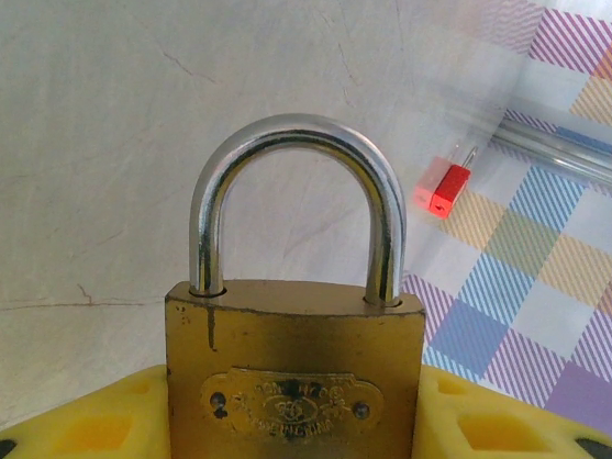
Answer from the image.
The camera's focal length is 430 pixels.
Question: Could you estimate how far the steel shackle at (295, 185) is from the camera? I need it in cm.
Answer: About 15.1 centimeters.

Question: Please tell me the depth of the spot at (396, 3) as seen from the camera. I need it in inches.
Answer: About 5.9 inches.

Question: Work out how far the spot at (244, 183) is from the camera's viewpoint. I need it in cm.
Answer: About 12.2 centimeters.

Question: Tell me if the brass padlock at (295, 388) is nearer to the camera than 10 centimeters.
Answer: Yep.

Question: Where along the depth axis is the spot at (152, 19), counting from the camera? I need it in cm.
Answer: About 7.0 centimeters.

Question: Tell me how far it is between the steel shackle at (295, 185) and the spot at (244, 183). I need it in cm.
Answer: About 3.3 centimeters.

